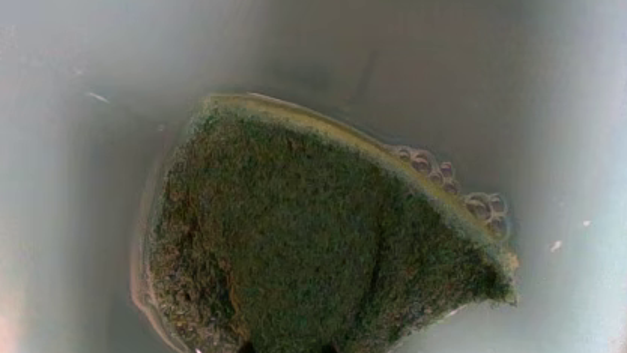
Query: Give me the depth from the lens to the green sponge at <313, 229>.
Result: Approximately 89 mm.
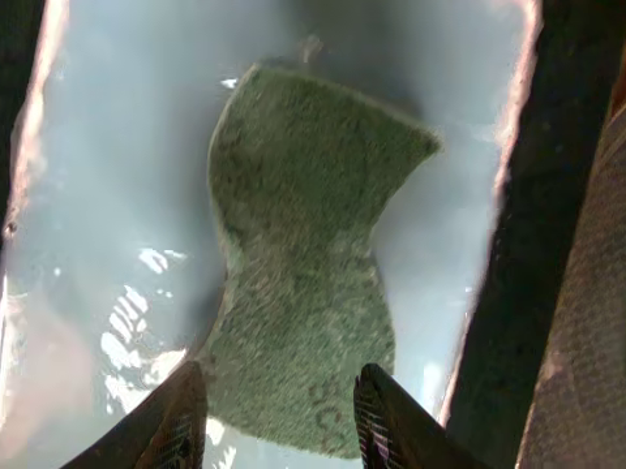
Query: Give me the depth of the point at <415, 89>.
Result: Approximately 160 mm.
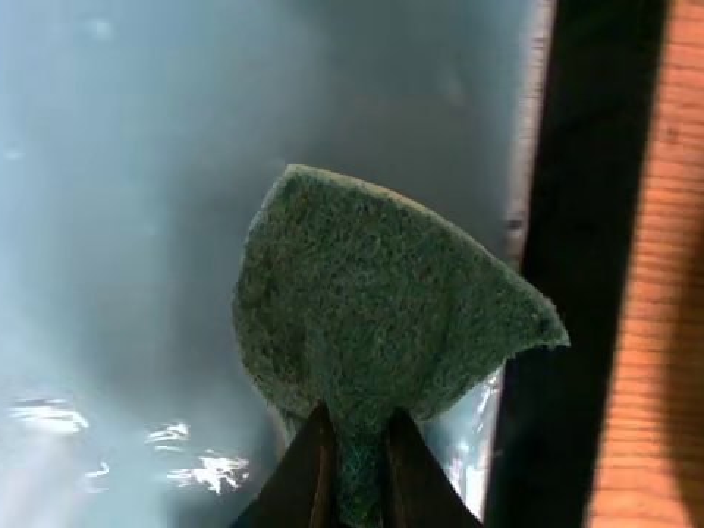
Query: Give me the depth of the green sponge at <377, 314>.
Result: Approximately 84 mm.
